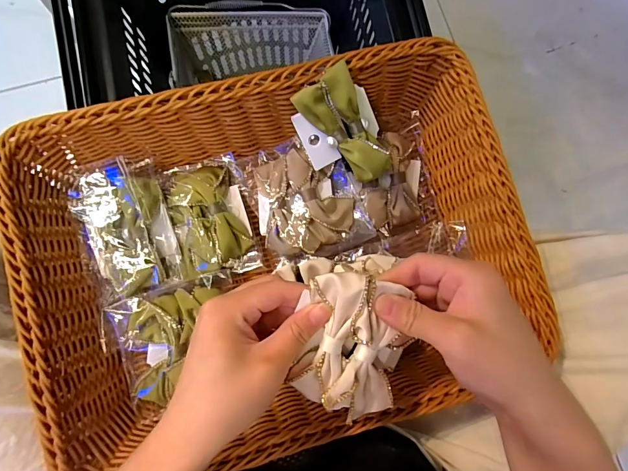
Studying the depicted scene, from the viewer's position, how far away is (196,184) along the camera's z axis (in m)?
0.325

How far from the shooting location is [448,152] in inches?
13.28

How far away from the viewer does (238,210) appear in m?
0.335

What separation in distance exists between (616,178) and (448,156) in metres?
0.792

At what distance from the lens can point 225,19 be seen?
0.565m

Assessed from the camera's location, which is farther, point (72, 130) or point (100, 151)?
point (100, 151)

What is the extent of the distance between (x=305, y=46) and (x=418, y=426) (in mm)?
601

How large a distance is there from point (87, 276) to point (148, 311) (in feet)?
0.221

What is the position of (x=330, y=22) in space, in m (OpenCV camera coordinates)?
(0.025, -0.326, 0.551)

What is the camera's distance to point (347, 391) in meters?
0.224

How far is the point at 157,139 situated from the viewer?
0.317 m

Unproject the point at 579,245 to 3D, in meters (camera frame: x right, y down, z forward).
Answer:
(0.289, 0.011, 0.388)

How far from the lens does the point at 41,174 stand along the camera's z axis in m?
0.299

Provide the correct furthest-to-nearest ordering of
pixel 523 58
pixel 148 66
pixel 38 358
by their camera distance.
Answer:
1. pixel 523 58
2. pixel 148 66
3. pixel 38 358

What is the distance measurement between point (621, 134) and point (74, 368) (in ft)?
3.650

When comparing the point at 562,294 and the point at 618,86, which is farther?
the point at 618,86

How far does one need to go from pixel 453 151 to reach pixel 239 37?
1.541ft

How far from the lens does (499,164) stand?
299 millimetres

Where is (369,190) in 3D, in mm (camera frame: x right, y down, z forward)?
(51, -41, 332)

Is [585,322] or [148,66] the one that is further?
[148,66]

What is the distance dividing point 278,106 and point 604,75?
0.920 meters

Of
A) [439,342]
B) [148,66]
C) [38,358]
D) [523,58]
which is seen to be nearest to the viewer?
[439,342]

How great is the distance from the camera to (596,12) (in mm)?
808
